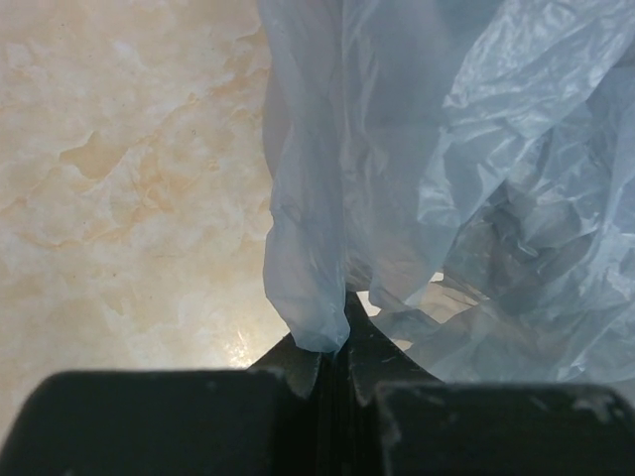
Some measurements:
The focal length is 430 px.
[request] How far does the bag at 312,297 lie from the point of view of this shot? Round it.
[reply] Approx. 10 cm.
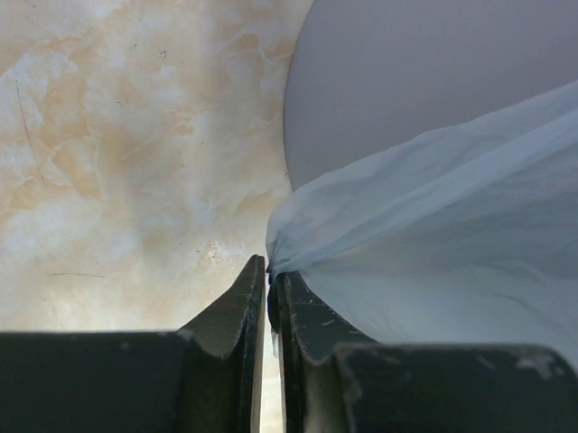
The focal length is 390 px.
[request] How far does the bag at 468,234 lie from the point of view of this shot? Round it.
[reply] Approx. 19 cm.
